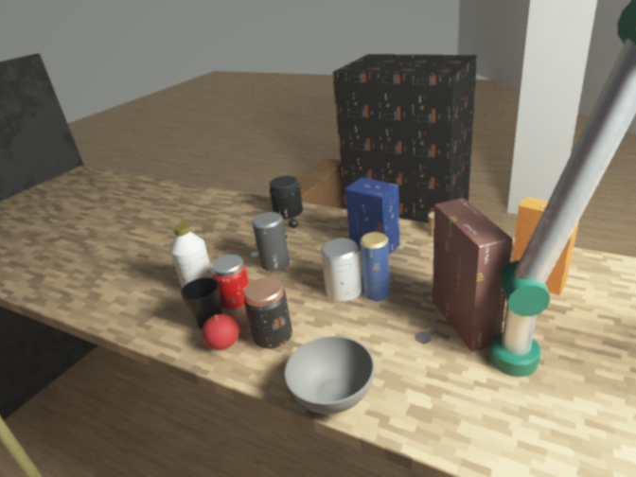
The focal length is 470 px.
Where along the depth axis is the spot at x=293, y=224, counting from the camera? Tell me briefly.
Roughly 1.22 meters from the viewpoint.

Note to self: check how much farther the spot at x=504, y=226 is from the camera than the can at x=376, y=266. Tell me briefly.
The gap is 1.54 meters.

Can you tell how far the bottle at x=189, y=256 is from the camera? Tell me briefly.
Approximately 0.98 meters.

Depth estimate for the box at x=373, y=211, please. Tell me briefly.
I'd estimate 1.02 meters.

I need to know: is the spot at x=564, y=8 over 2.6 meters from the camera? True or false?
False

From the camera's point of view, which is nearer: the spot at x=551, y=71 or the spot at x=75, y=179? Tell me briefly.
The nearer one is the spot at x=75, y=179.

